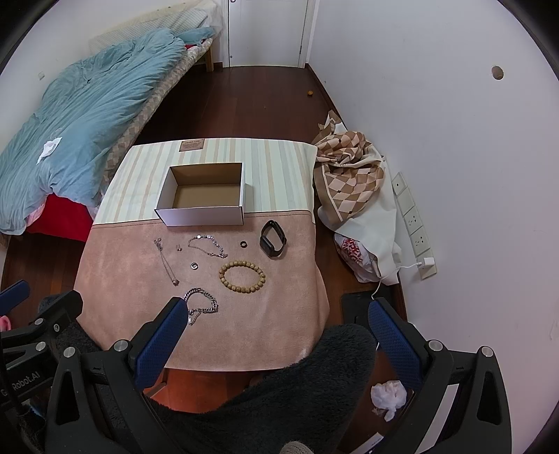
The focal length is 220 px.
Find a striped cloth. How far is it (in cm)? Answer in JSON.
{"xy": [278, 167], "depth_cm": 54.0}
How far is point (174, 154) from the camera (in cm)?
54.3
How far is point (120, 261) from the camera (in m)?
0.394
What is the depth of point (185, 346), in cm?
33.7
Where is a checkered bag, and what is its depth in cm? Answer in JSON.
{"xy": [348, 174], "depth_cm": 90.1}
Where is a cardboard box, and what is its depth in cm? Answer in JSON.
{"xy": [198, 194], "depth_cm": 48.3}
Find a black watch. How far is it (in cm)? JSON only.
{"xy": [266, 244], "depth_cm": 40.8}
